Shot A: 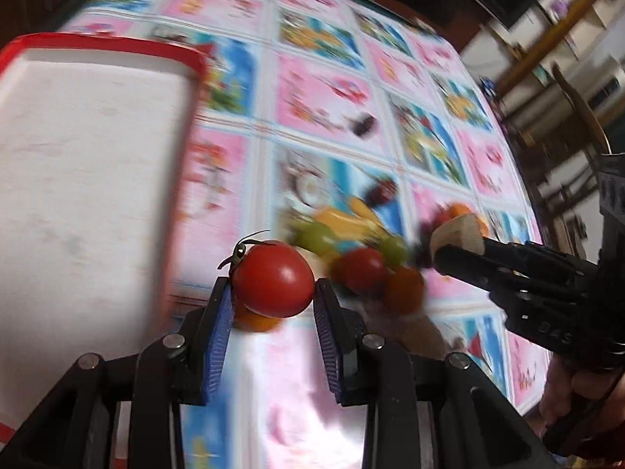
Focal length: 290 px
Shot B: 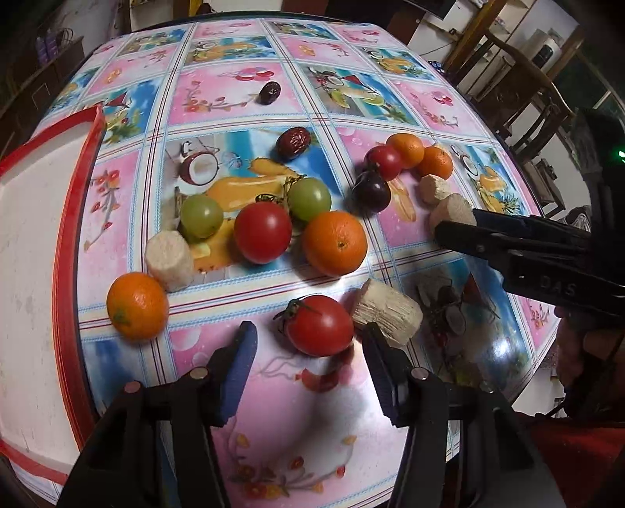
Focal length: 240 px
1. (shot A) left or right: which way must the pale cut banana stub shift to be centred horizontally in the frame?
left
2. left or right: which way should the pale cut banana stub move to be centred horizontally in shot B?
right
